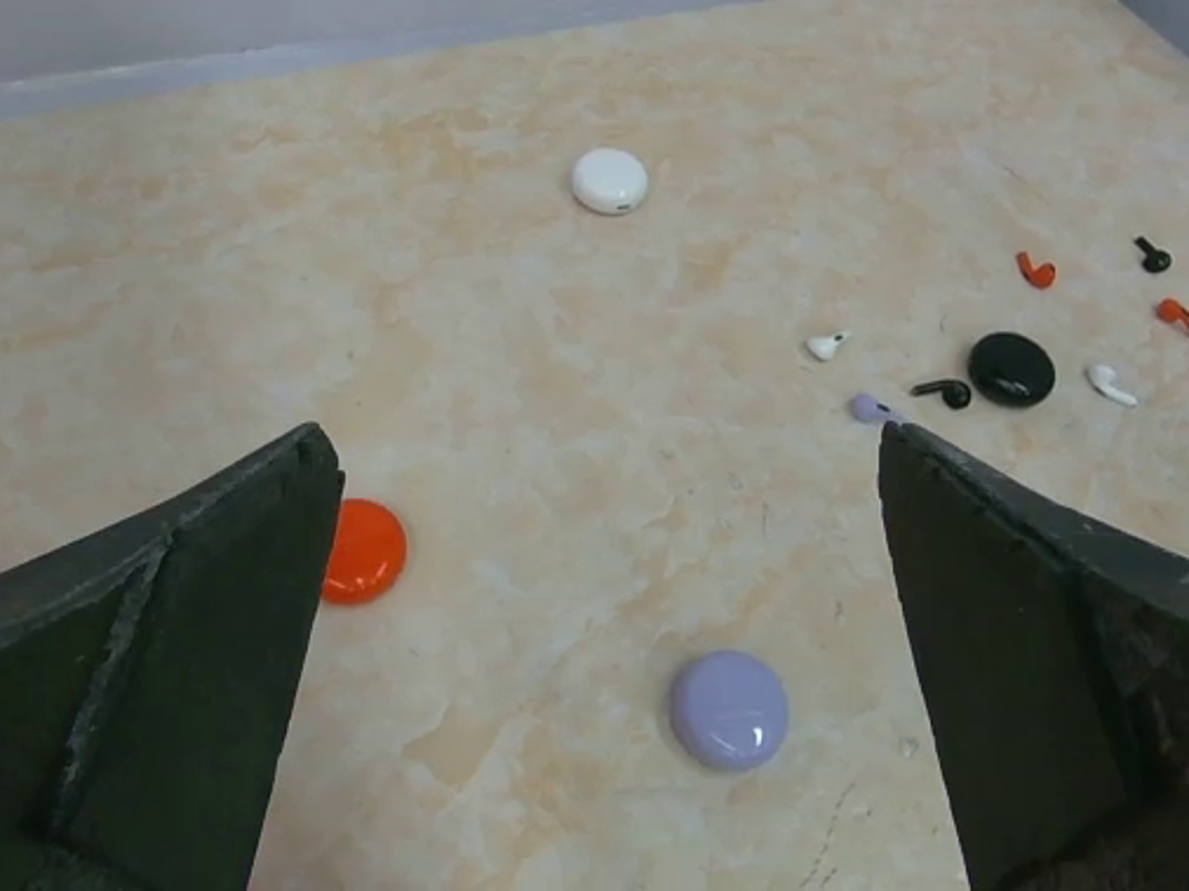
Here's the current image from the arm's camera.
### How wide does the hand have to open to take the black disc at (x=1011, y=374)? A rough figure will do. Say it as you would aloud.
five centimetres

